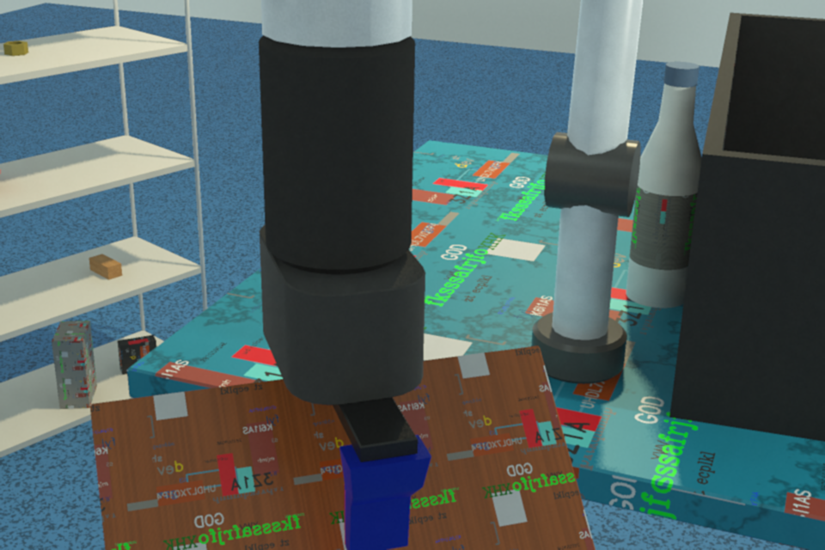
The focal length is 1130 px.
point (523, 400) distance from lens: 44cm
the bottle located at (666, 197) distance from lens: 105cm
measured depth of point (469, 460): 42cm
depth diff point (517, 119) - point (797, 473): 368cm
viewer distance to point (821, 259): 82cm
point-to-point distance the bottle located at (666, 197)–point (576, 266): 17cm
